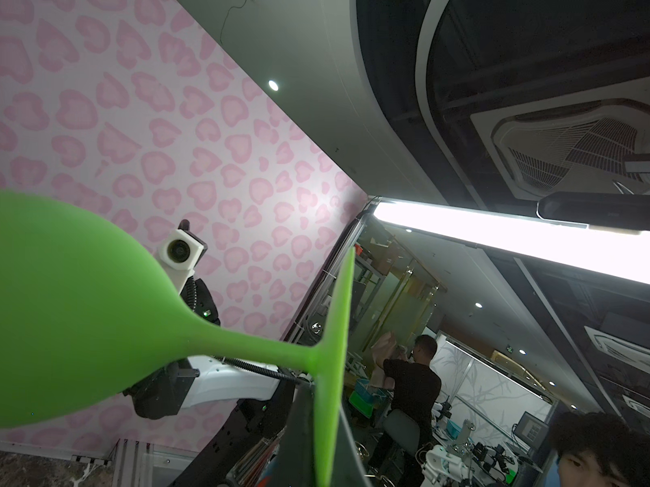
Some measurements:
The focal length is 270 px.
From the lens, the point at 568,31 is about 130 centimeters away.
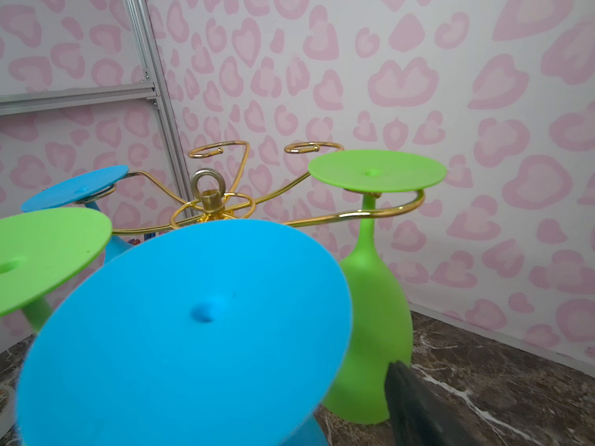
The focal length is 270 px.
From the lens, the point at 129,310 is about 7 centimeters away.
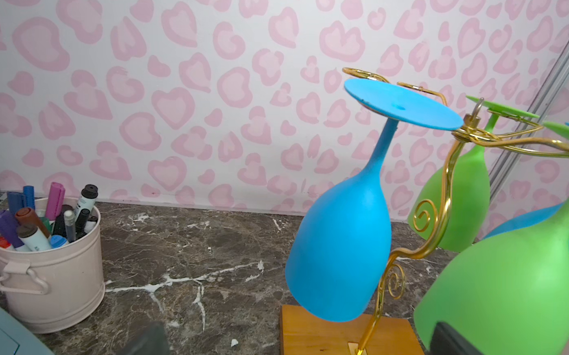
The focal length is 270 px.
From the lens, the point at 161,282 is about 42 centimeters away.
